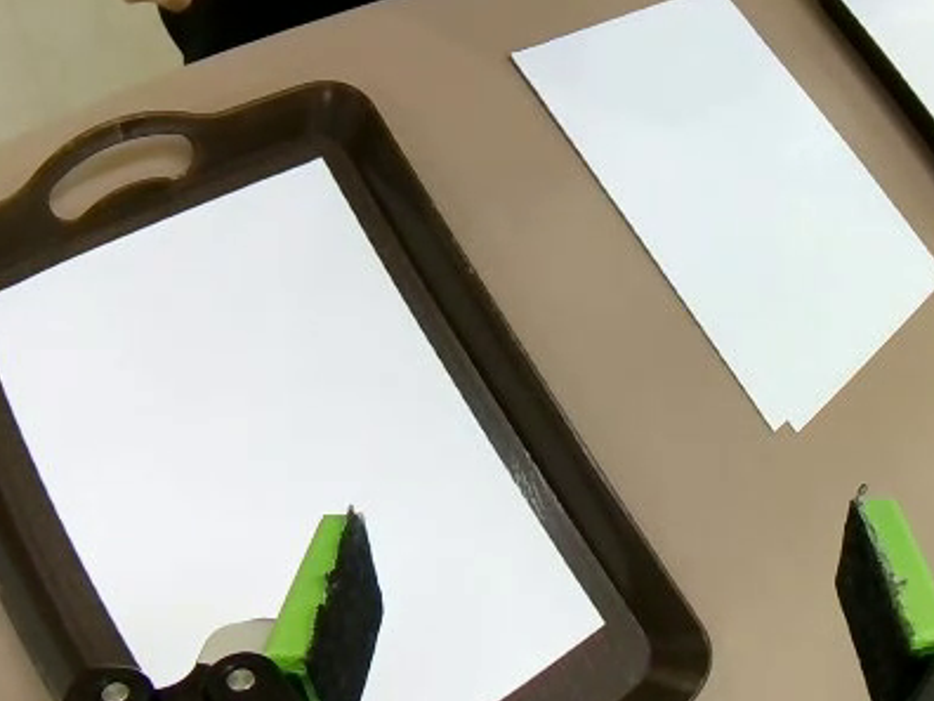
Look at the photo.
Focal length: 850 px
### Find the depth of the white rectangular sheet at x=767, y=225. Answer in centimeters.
57.5 cm

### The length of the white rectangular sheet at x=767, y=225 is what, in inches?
11.8 in

